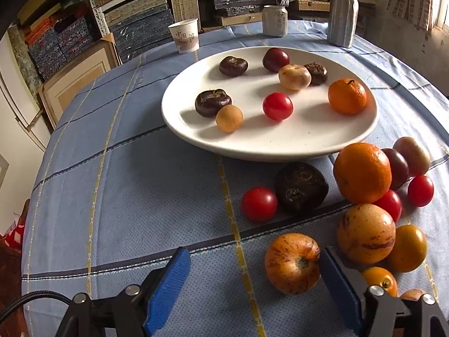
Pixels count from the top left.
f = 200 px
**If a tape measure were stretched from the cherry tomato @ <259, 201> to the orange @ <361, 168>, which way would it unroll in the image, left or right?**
right

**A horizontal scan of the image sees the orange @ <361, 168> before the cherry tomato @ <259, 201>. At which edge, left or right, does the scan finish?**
left

